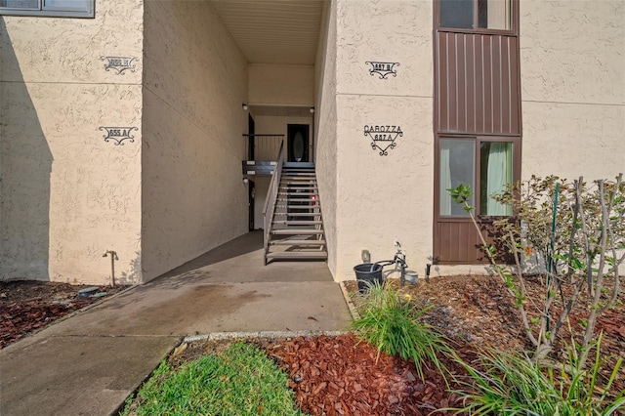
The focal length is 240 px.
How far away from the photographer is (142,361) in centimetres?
208

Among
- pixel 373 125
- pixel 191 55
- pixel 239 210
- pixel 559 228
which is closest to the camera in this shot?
pixel 559 228

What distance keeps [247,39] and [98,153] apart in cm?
681

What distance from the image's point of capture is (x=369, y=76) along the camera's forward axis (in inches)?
159

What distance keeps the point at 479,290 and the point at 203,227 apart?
598 cm

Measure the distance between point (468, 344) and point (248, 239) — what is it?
7395 millimetres

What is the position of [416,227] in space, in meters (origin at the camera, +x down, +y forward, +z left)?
(0.32, 4.06, -1.73)

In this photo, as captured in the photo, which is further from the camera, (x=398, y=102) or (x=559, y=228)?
(x=398, y=102)

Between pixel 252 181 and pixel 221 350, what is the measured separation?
31.6ft

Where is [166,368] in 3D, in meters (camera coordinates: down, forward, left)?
(1.30, 1.97, 1.18)

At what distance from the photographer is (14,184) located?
404cm

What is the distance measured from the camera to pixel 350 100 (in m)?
4.03

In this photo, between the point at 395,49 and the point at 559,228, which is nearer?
the point at 559,228

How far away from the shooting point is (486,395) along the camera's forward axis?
1443 mm

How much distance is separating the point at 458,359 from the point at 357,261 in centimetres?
243

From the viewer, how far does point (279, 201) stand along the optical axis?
7230mm

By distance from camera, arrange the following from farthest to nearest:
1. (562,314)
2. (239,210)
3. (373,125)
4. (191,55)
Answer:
1. (239,210)
2. (191,55)
3. (373,125)
4. (562,314)

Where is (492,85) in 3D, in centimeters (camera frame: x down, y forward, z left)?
(-208, 414, -305)

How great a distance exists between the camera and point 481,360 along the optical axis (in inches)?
70.9

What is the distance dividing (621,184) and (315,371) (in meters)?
3.27

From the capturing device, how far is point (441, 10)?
412cm

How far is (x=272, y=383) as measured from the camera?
1765mm
